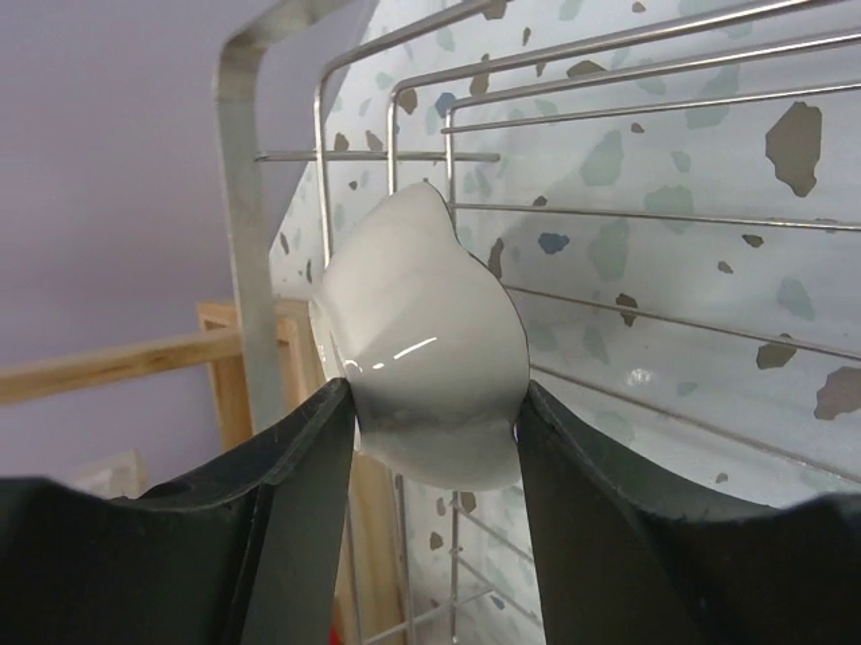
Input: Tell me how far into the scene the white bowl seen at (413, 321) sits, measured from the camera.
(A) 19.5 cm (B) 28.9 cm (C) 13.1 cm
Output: C
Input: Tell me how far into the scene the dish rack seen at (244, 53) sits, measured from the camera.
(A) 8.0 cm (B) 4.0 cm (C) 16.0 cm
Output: C
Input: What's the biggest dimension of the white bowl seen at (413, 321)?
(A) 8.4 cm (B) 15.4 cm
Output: A
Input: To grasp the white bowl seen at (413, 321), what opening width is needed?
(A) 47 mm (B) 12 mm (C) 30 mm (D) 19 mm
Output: A
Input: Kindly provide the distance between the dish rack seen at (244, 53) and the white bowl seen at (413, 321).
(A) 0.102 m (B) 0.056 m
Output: A
